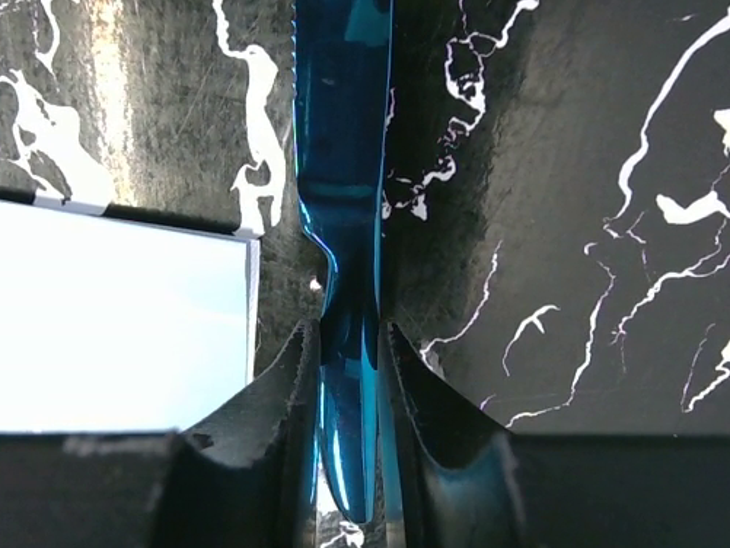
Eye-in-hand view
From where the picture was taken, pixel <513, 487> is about 3 centimeters away.
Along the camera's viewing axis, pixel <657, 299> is 16 centimeters out.
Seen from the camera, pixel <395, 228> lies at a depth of 15 centimeters.
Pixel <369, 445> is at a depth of 16 centimeters.
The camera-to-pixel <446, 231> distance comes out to 15 centimeters.
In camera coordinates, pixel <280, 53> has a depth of 13 centimeters.
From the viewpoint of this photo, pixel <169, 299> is 17 centimeters away.
